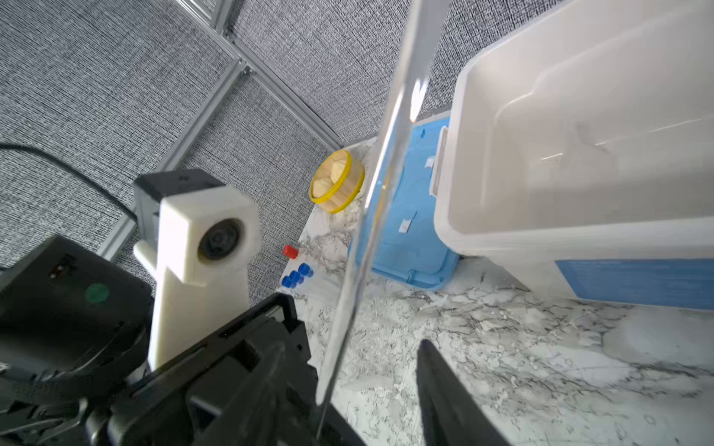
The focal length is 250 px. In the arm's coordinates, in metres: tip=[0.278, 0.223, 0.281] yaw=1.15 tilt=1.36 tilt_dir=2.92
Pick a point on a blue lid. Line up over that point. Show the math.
Blue lid: pixel (415, 259)
Spot straight below the gripper: (545, 436)
Error right in the picture ≈ -0.078 m
Error up in the picture ≈ 0.223 m
Picture right, in the arm's axes = (cos(yaw), sin(yaw)) = (cos(1.15), sin(1.15)) = (0.408, 0.913)
Picture up, in the arm's axes = (-sin(yaw), cos(yaw)) = (-0.913, 0.408)
Move = error right · picture right + error up · picture up = -0.078 · (0.408, 0.913) + 0.223 · (-0.913, 0.408) = (-0.235, 0.020) m
Target = tip + move = (0.278, 0.223) + (-0.235, 0.020) = (0.043, 0.243) m
Distance to move = √((-0.235)² + 0.020²) = 0.236 m
Lined up already (within 0.02 m)? 0.236 ≥ 0.02, so no
